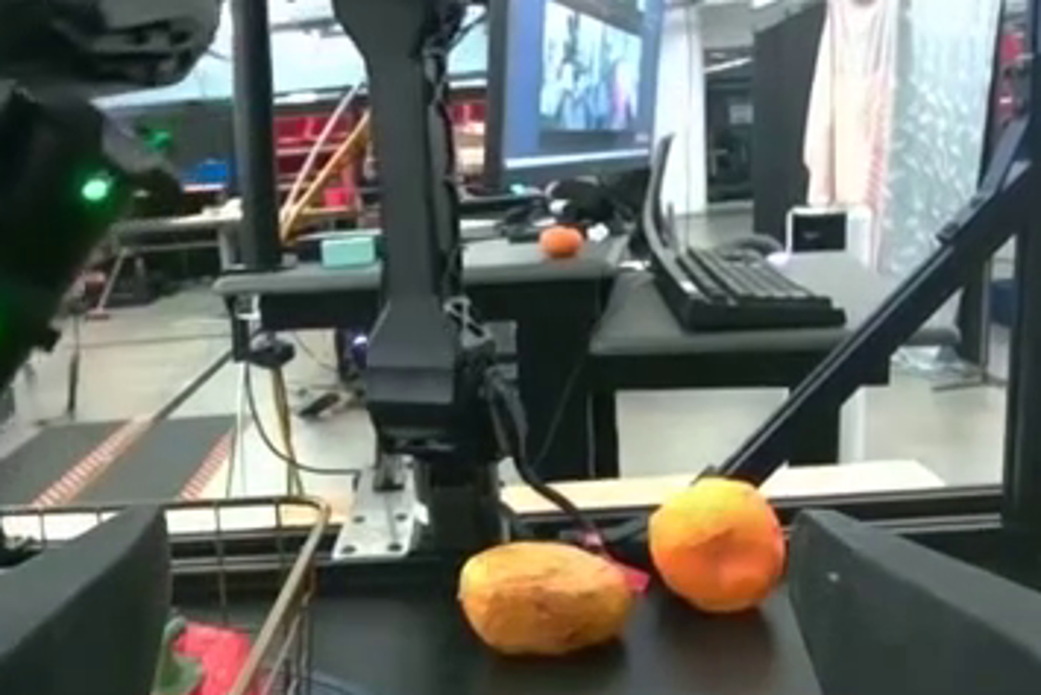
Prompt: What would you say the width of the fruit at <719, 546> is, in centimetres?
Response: 7.1 cm

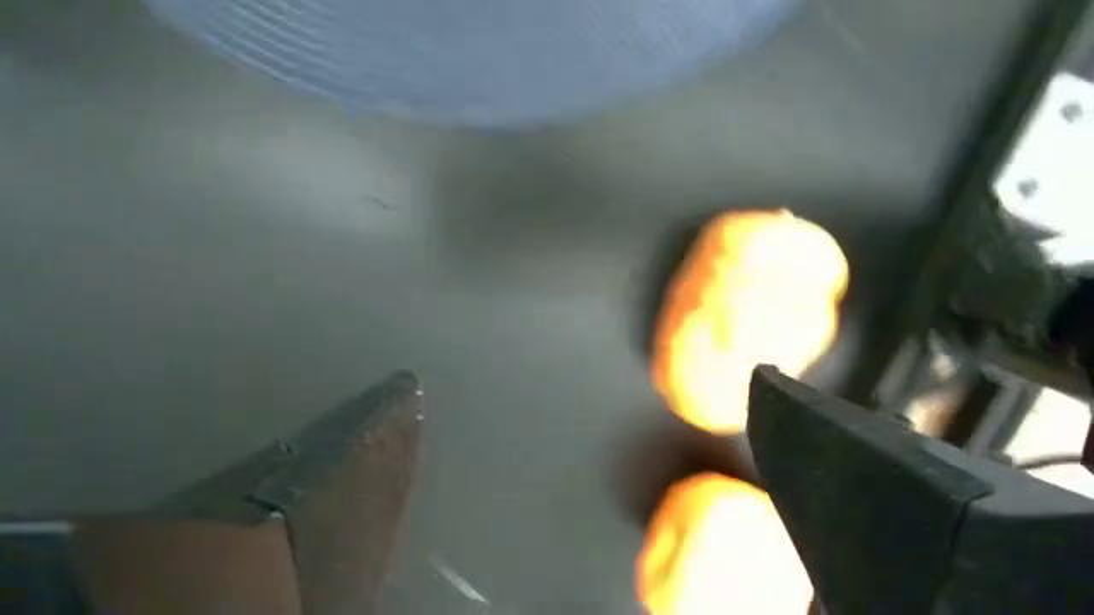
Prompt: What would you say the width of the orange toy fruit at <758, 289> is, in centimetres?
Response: 6.2 cm

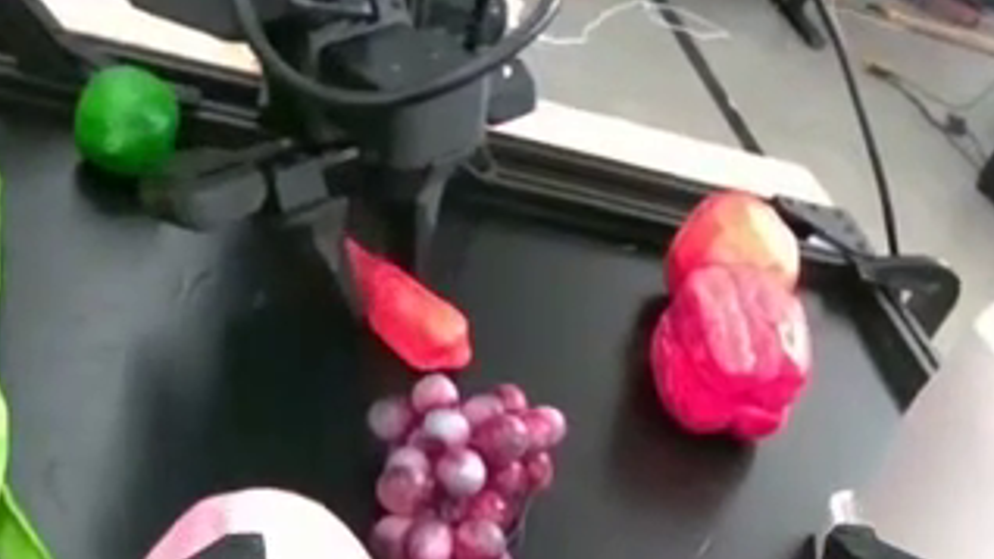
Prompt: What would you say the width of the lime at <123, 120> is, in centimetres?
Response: 4.9 cm

